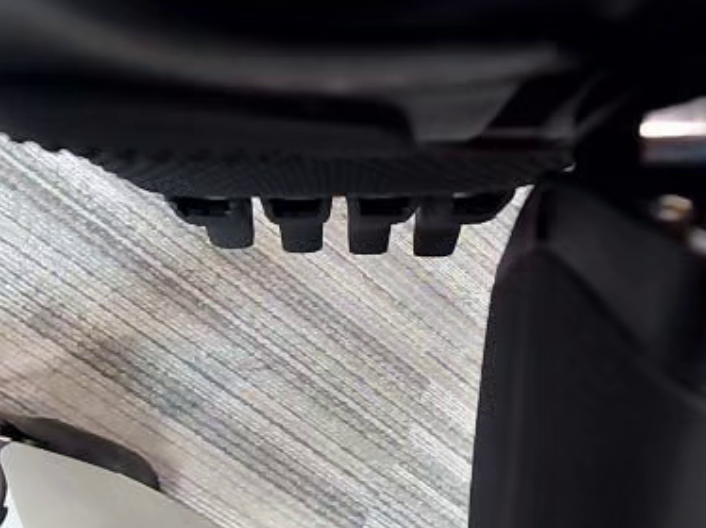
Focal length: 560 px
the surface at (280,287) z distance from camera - 17.6in.
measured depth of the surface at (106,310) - 15.6in.
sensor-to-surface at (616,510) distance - 1.8in.
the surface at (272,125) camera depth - 2.3in.
